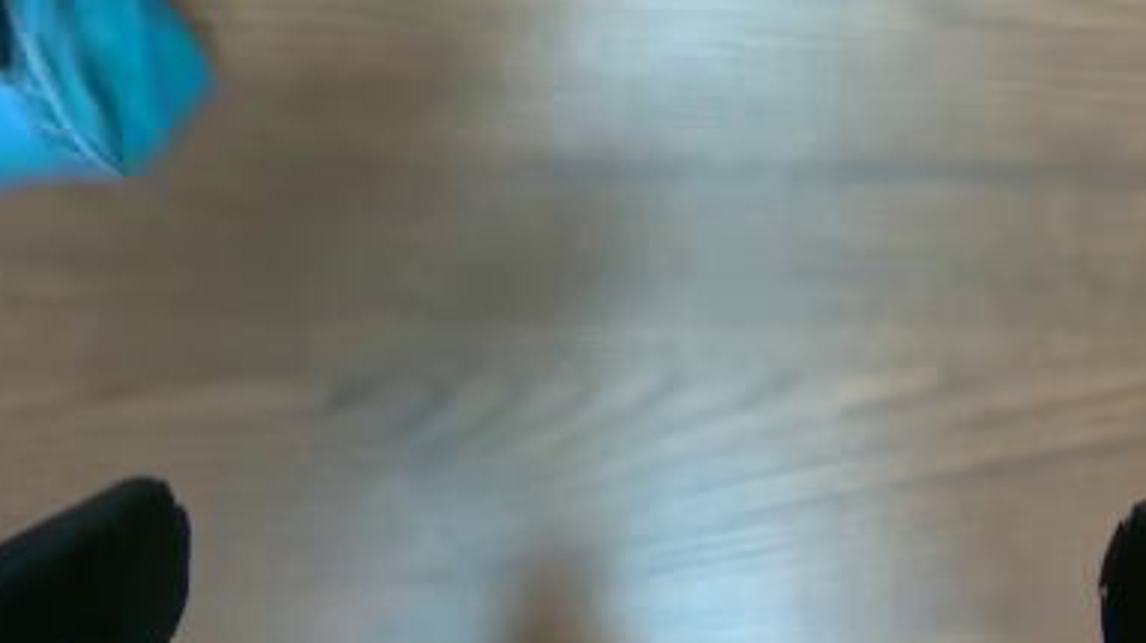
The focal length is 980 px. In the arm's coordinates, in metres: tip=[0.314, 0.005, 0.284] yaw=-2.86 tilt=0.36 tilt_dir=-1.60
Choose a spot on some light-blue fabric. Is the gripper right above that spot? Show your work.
Light-blue fabric: pixel (73, 115)
Where the gripper would land: (566, 189)
Offset right in the image ≈ -0.153 m
Offset up in the image ≈ 0.032 m
Image right, in the arm's axes = (cos(yaw), sin(yaw)) = (cos(-2.86), sin(-2.86)) = (-0.961, -0.278)
Image up, in the arm's axes = (-sin(yaw), cos(yaw)) = (0.278, -0.961)
Move = offset right × image right + offset up × image up = -0.153 × (-0.961, -0.278) + 0.032 × (0.278, -0.961) = (0.156, 0.012) m
Goal = tip + move = (0.314, 0.005) + (0.156, 0.012) = (0.470, 0.017) m
Length of the move = √(0.156² + 0.012²) = 0.156 m
Lined up (within 0.02 m)? 0.156 ≥ 0.02, so no
